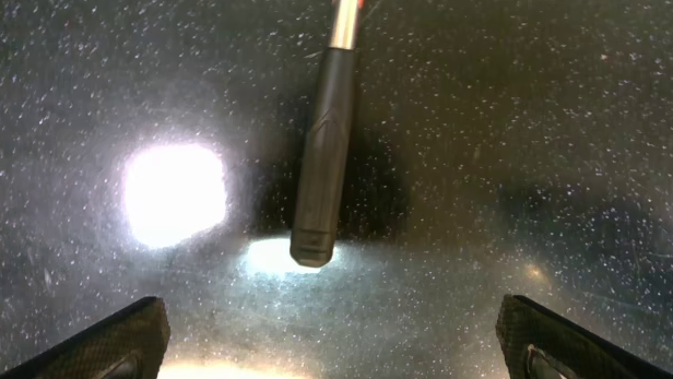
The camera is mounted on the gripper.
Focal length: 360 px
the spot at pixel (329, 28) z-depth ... 5.2 in
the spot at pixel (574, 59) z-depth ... 5.5 in
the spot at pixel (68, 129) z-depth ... 5.3 in
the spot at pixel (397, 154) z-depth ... 5.7 in
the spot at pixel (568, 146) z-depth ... 5.8 in
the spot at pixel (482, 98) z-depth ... 5.6 in
